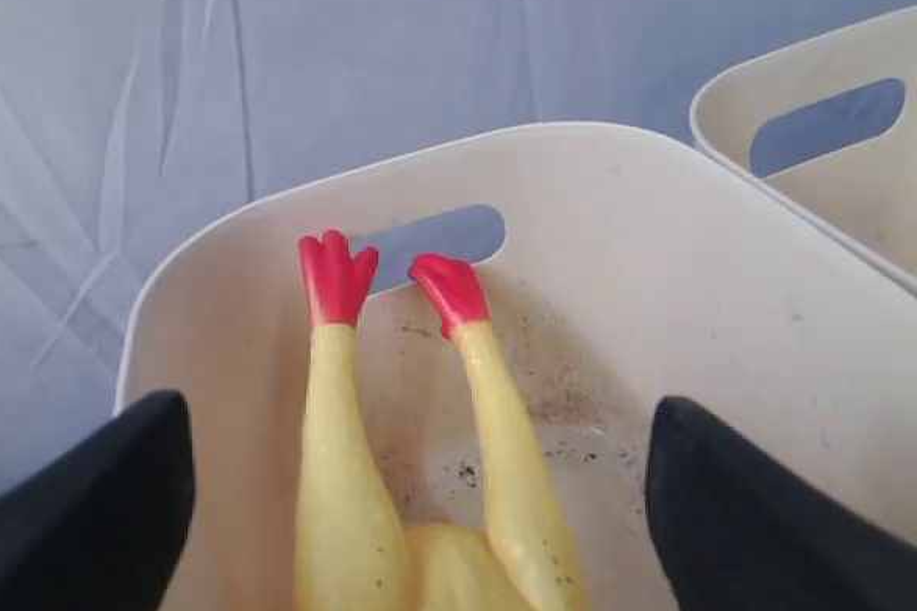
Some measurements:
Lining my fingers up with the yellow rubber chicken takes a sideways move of 10 millimetres left.
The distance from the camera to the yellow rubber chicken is 201 millimetres.
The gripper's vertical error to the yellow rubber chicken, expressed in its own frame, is 82 millimetres down.
